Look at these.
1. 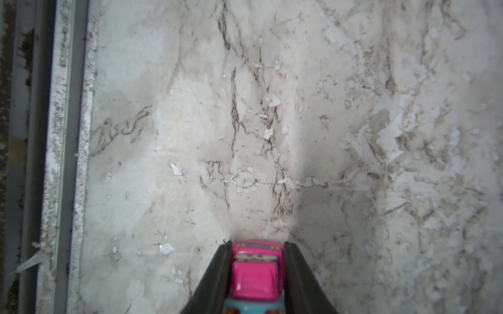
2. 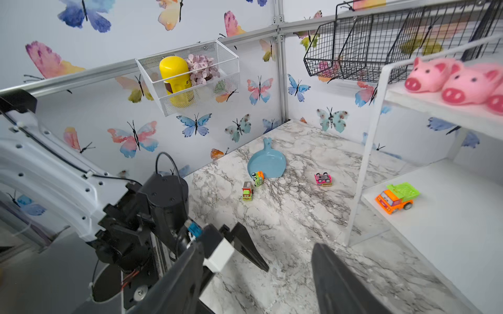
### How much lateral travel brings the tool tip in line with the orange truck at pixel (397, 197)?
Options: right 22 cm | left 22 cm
right 22 cm

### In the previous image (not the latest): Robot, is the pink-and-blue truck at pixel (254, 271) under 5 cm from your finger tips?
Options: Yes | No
Yes

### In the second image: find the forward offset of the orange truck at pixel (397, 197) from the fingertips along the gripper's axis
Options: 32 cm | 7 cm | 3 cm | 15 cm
15 cm

